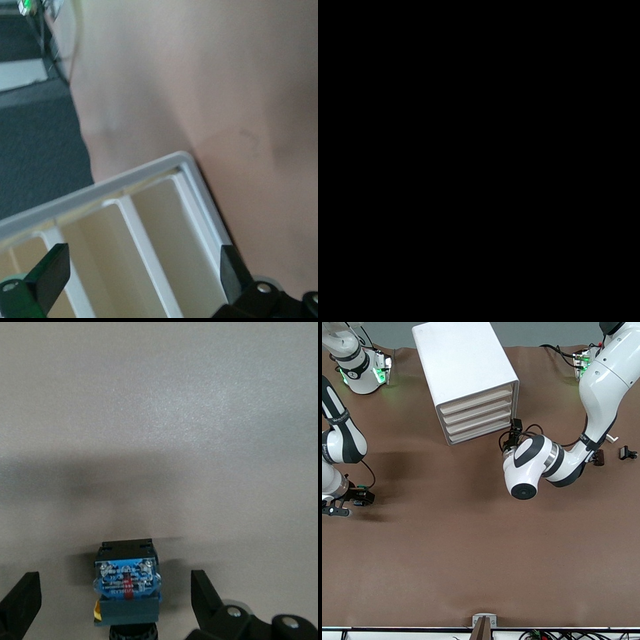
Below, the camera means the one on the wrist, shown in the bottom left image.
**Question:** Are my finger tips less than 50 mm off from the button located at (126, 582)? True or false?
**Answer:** true

